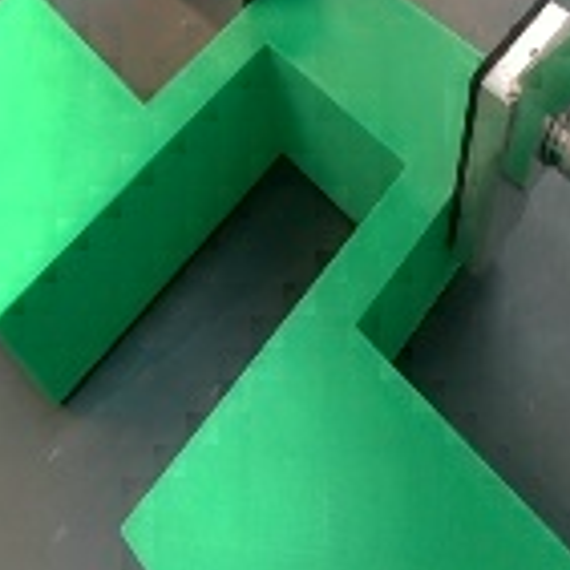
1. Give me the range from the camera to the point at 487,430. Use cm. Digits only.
13
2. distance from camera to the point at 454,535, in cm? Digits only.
11
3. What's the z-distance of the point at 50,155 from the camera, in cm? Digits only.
15
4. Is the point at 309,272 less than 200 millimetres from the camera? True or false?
true
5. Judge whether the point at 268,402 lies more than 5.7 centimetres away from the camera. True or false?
true
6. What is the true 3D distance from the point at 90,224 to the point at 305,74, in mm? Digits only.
56
